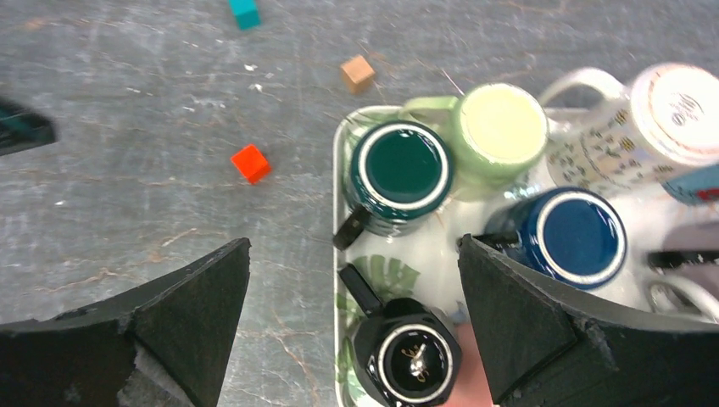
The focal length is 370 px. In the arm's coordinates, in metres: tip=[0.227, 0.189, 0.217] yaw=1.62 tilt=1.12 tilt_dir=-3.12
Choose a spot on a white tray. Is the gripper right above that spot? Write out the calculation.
White tray: pixel (410, 262)
Going straight down, the gripper lands at: (345, 269)
Gap right in the image ≈ 0.065 m
Gap up in the image ≈ 0.010 m
Image right, in the arm's axes = (cos(yaw), sin(yaw)) = (cos(1.62), sin(1.62)) = (-0.049, 0.999)
Image up, in the arm's axes = (-sin(yaw), cos(yaw)) = (-0.999, -0.049)
Move = gap right × image right + gap up × image up = 0.065 × (-0.049, 0.999) + 0.010 × (-0.999, -0.049) = (-0.013, 0.064) m
Target = tip + move = (0.227, 0.189) + (-0.013, 0.064) = (0.214, 0.253) m
Distance to move = √((-0.013)² + 0.064²) = 0.065 m
Lined up (within 0.02 m)? 0.065 ≥ 0.02, so no
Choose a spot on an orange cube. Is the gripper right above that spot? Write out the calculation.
Orange cube: pixel (248, 160)
Going straight down, the gripper lands at: (345, 269)
Gap right in the image ≈ -0.091 m
Gap up in the image ≈ 0.102 m
Image right, in the arm's axes = (cos(yaw), sin(yaw)) = (cos(1.62), sin(1.62)) = (-0.049, 0.999)
Image up, in the arm's axes = (-sin(yaw), cos(yaw)) = (-0.999, -0.049)
Move = gap right × image right + gap up × image up = -0.091 × (-0.049, 0.999) + 0.102 × (-0.999, -0.049) = (-0.097, -0.096) m
Target = tip + move = (0.227, 0.189) + (-0.097, -0.096) = (0.130, 0.093) m
Distance to move = √((-0.097)² + (-0.096)²) = 0.136 m
Lined up (within 0.02 m)? 0.136 ≥ 0.02, so no
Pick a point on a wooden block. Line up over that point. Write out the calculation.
Wooden block: pixel (358, 72)
Going straight down, the gripper lands at: (345, 269)
Gap right in the image ≈ 0.012 m
Gap up in the image ≈ 0.199 m
Image right, in the arm's axes = (cos(yaw), sin(yaw)) = (cos(1.62), sin(1.62)) = (-0.049, 0.999)
Image up, in the arm's axes = (-sin(yaw), cos(yaw)) = (-0.999, -0.049)
Move = gap right × image right + gap up × image up = 0.012 × (-0.049, 0.999) + 0.199 × (-0.999, -0.049) = (-0.199, 0.002) m
Target = tip + move = (0.227, 0.189) + (-0.199, 0.002) = (0.028, 0.191) m
Distance to move = √((-0.199)² + 0.002²) = 0.199 m
Already lined up (within 0.02 m)? 0.199 ≥ 0.02, so no
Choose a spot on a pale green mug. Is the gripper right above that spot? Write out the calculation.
Pale green mug: pixel (490, 125)
Going straight down, the gripper lands at: (345, 269)
Gap right in the image ≈ 0.115 m
Gap up in the image ≈ 0.111 m
Image right, in the arm's axes = (cos(yaw), sin(yaw)) = (cos(1.62), sin(1.62)) = (-0.049, 0.999)
Image up, in the arm's axes = (-sin(yaw), cos(yaw)) = (-0.999, -0.049)
Move = gap right × image right + gap up × image up = 0.115 × (-0.049, 0.999) + 0.111 × (-0.999, -0.049) = (-0.117, 0.109) m
Target = tip + move = (0.227, 0.189) + (-0.117, 0.109) = (0.110, 0.298) m
Distance to move = √((-0.117)² + 0.109²) = 0.160 m
Lined up (within 0.02 m)? 0.160 ≥ 0.02, so no
